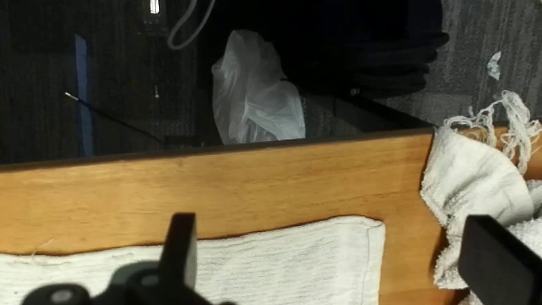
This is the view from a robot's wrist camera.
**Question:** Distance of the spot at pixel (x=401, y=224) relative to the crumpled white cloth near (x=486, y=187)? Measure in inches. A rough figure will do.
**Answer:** The Euclidean distance from the crumpled white cloth near (x=486, y=187) to the spot at pixel (x=401, y=224) measures 3 in.

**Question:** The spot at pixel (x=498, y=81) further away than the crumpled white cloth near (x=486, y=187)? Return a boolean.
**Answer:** true

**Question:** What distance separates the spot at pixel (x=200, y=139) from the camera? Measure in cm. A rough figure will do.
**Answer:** The distance between the lens and the spot at pixel (x=200, y=139) is 127 cm.

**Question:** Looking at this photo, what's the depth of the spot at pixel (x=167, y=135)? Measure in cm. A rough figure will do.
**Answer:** Looking through the camera, the spot at pixel (x=167, y=135) is about 126 cm away.

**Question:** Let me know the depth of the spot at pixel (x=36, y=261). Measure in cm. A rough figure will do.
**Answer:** The range from the camera to the spot at pixel (x=36, y=261) is 37 cm.

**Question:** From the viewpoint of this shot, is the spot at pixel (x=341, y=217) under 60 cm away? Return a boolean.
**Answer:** true

